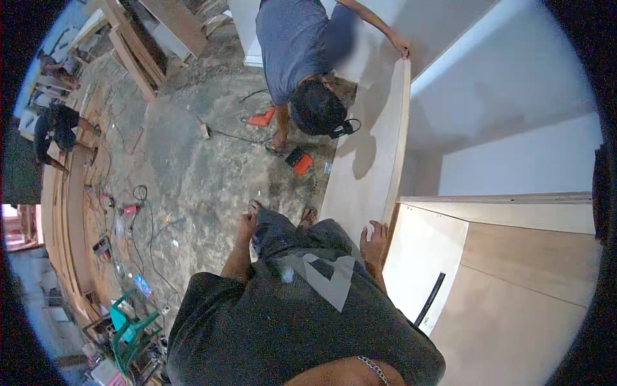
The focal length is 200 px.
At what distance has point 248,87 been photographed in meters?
1.410

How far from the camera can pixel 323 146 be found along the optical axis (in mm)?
1434

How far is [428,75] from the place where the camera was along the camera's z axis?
547mm

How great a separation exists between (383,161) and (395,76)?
0.412 meters

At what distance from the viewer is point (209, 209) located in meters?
1.382

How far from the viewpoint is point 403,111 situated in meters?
0.622

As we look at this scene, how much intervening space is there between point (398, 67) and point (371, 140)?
38.3 cm

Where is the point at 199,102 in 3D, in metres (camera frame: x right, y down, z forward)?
(-0.908, -0.787, 1.375)

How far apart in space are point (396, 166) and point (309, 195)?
87.0 centimetres

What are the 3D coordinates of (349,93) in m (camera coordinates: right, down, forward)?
(0.351, -0.820, 1.426)

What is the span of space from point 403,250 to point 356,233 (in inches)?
8.04

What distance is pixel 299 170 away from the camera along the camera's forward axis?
55.87 inches

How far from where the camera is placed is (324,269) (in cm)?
34.7

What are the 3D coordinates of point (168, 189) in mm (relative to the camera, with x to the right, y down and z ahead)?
(-1151, -48, 1368)

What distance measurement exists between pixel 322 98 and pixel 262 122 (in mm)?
847

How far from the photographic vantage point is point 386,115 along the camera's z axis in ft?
2.509

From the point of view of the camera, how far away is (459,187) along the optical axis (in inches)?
44.19
